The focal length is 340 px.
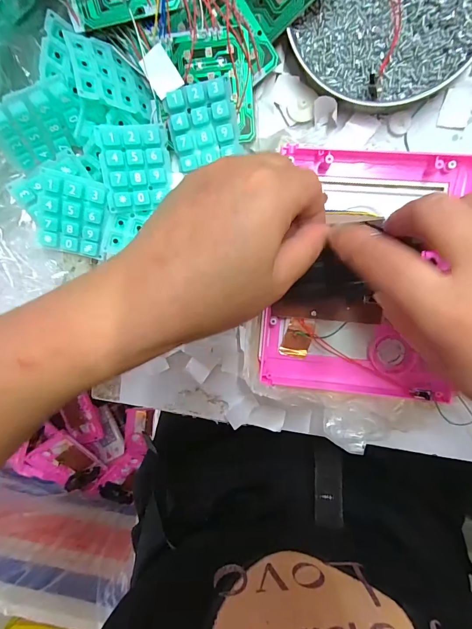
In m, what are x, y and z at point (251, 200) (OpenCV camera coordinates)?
(0.007, -0.050, 0.148)

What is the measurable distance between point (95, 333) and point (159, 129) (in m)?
0.179

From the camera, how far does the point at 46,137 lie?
0.773 feet

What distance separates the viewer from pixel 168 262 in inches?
5.68

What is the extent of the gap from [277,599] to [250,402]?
0.134 m

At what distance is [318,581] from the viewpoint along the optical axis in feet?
0.637

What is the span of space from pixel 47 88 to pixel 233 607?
0.327 m

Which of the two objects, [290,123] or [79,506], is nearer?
[290,123]

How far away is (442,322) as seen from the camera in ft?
0.457

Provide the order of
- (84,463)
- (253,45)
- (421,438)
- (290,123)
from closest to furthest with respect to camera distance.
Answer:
(253,45), (290,123), (421,438), (84,463)

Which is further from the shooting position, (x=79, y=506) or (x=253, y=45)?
(x=79, y=506)

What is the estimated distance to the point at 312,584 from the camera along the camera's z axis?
0.631 ft

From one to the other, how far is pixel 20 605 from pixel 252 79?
95.1cm

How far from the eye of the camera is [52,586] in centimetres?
70.3

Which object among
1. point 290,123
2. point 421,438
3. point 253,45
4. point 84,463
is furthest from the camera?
point 84,463

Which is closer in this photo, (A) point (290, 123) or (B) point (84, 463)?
(A) point (290, 123)

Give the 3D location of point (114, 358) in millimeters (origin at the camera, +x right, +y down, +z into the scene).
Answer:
(-52, 19, 146)

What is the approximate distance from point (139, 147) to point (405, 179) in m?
0.187

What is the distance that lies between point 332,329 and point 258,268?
121 mm

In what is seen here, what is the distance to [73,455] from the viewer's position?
881 mm

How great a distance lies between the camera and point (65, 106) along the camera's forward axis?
0.750ft

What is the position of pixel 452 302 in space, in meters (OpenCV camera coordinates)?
(0.086, -0.005, 0.136)

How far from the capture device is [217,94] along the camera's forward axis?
237mm
